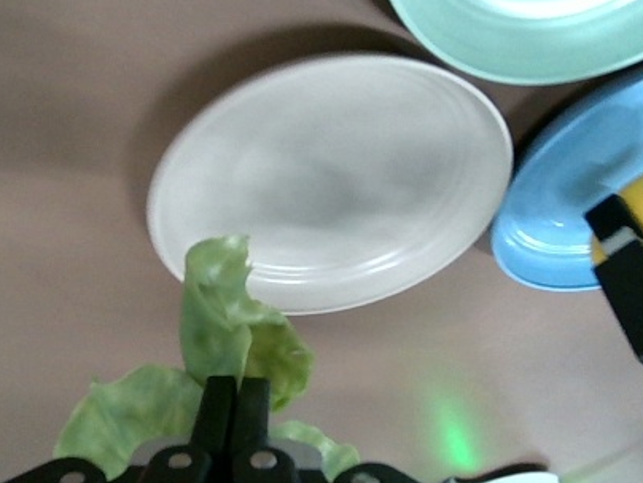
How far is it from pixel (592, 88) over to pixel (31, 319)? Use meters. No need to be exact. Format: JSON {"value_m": 0.37}
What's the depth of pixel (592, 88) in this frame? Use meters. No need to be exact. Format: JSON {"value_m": 0.34}
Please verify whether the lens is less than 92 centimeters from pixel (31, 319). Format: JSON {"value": true}
